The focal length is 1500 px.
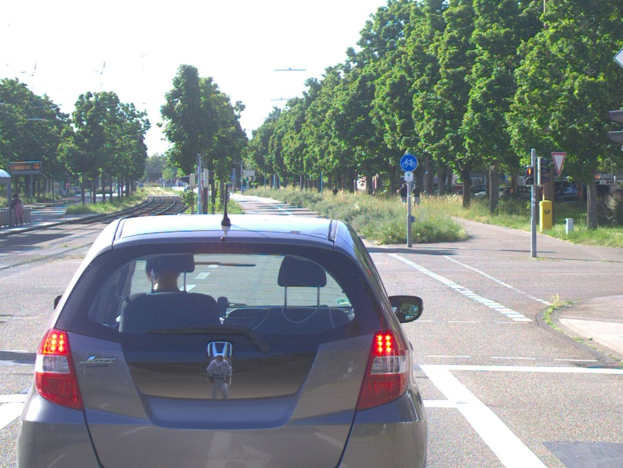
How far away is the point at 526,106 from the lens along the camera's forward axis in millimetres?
54795

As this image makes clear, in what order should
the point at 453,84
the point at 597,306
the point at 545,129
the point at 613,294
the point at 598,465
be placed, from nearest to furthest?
1. the point at 598,465
2. the point at 597,306
3. the point at 613,294
4. the point at 545,129
5. the point at 453,84

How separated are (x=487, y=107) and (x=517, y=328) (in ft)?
152

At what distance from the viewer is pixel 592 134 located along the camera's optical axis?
5382 centimetres

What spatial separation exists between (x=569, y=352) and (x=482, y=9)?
62201 mm

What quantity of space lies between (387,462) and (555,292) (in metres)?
23.4

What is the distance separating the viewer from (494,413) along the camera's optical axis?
1177 centimetres

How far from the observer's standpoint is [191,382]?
226 inches

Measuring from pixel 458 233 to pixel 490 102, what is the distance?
13.5m

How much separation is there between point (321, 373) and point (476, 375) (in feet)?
29.7

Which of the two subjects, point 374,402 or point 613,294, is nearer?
point 374,402

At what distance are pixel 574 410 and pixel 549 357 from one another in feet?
15.8

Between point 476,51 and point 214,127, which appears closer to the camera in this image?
point 214,127

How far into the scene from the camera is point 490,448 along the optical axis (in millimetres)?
10185

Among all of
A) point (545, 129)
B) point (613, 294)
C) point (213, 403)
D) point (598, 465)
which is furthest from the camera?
point (545, 129)

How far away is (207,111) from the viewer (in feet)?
185

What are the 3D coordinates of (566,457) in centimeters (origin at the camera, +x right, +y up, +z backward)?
(164, -143, -961)

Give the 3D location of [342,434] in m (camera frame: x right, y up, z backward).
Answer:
(0.12, -0.75, -5.69)

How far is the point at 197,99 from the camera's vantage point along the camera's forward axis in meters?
56.5

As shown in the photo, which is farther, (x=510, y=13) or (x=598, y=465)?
(x=510, y=13)

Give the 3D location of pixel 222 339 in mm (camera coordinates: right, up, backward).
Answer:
(-446, -518, -7439)

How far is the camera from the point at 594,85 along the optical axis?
169ft

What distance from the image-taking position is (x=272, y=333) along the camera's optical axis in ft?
23.5
